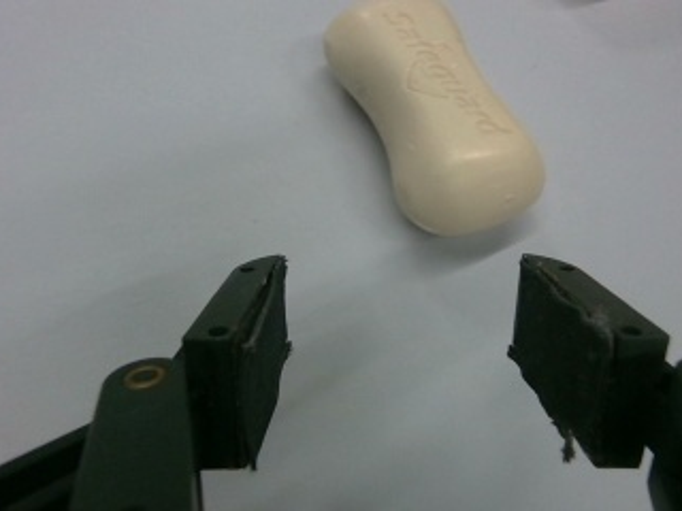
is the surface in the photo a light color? yes, the surface is a pale whitish grey.
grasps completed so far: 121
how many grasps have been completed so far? 121 grasps have been completed so far.
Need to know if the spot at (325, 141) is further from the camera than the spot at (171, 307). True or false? true
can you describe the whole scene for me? a cream bar of soap rests on a plain, pale surface. two dark gripper fingers reach in from the lower left and lower right, with an open gap between them.
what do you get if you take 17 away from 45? 45 minus 17 is 28.
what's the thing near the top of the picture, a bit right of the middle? it's a cream-colored bar of soap with lettering pressed into it.
